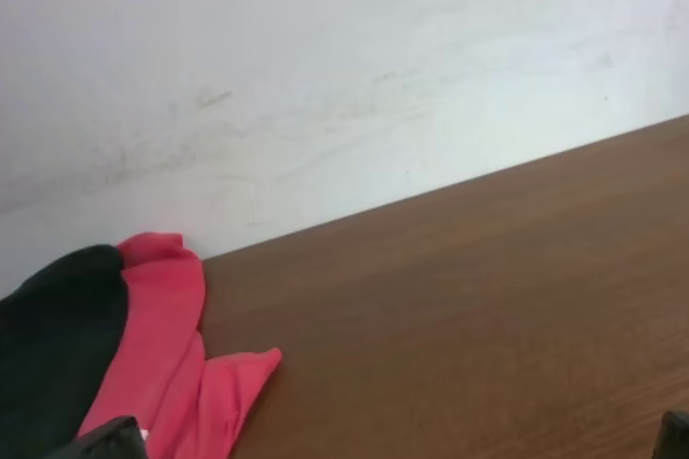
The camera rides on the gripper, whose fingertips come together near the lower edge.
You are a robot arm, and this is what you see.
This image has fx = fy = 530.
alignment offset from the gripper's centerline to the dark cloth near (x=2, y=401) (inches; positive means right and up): (-12.3, -8.1)
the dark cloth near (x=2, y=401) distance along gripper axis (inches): 9.5
